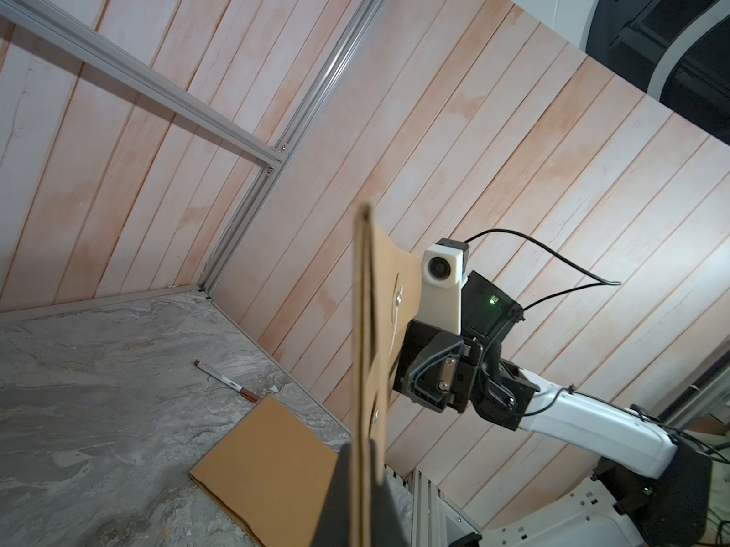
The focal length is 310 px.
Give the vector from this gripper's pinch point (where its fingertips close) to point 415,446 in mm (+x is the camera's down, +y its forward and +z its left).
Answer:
(360, 677, -129)

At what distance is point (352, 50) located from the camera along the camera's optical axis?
2.364 ft

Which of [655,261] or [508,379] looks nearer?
[508,379]

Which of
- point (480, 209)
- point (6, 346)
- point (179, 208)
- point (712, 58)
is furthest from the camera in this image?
point (712, 58)

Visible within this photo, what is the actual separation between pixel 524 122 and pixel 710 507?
0.661 meters

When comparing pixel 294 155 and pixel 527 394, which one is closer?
pixel 527 394

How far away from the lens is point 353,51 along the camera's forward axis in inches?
28.45

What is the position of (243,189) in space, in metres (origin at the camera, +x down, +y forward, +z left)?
(-0.192, 0.755, 0.301)

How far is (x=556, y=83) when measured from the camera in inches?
26.58

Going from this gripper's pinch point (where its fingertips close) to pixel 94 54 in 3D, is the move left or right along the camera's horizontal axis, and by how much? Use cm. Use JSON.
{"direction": "left", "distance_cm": 31.1}

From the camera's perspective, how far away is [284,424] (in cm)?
59.1

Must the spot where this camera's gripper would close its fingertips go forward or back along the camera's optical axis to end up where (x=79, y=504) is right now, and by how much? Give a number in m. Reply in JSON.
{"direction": "forward", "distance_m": 0.220}

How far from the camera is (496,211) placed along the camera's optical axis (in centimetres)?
71.3

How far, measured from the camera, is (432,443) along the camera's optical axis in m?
0.764

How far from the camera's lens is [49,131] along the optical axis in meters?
0.374

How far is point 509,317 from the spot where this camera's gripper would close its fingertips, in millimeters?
295

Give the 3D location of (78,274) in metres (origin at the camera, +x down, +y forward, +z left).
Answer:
(0.002, 0.508, 0.488)

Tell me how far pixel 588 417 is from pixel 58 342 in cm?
72.2

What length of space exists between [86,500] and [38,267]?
330 millimetres

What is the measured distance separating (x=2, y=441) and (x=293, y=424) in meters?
0.399

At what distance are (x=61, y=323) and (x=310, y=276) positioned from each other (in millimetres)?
468

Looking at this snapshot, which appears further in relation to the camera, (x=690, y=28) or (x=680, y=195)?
(x=690, y=28)

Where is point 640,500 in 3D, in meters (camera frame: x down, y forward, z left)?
(0.261, 0.378, -0.339)

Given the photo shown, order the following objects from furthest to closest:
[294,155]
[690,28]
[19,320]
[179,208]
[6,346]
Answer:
[690,28] → [294,155] → [179,208] → [19,320] → [6,346]

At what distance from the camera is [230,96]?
570mm

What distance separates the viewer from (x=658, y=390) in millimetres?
668

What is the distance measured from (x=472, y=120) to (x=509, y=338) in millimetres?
478
